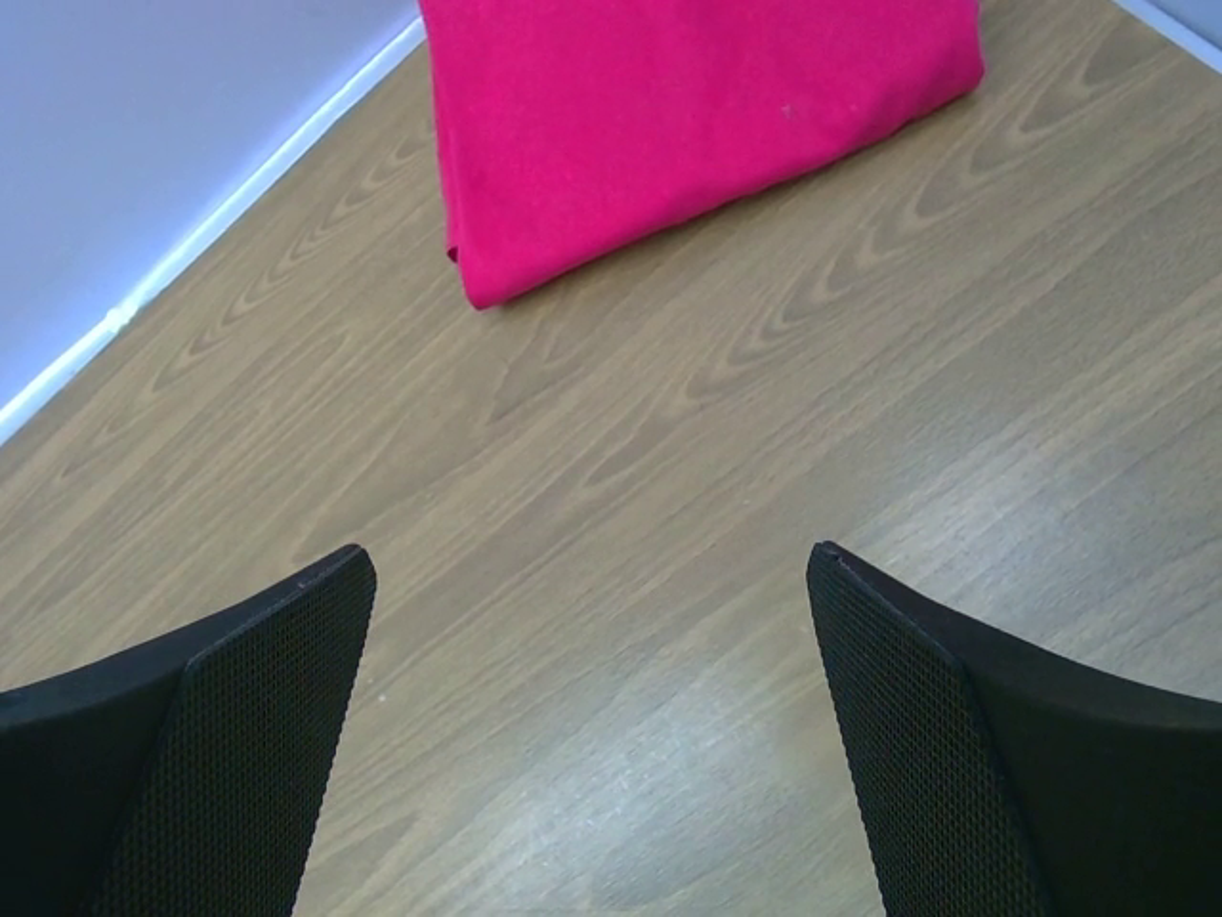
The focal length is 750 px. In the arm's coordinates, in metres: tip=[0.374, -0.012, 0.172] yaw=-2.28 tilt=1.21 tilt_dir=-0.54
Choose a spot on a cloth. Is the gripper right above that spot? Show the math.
Cloth: at (600, 123)
Going straight down, the gripper lands at: (771, 624)
Error right in the picture ≈ -0.054 m
Error up in the picture ≈ 0.228 m
Picture right, in the arm's axes = (cos(yaw), sin(yaw)) = (cos(-2.28), sin(-2.28)) = (-0.651, -0.759)
Picture up, in the arm's axes = (-sin(yaw), cos(yaw)) = (0.759, -0.651)
Move = error right * picture right + error up * picture up = -0.054 * (-0.651, -0.759) + 0.228 * (0.759, -0.651) = (0.208, -0.107) m
Goal = tip + move = (0.374, -0.012) + (0.208, -0.107) = (0.582, -0.119) m
Length of the move = sqrt(0.208^2 + (-0.107)^2) = 0.234 m
Lined up (within 0.02 m)? 0.234 >= 0.02, so no
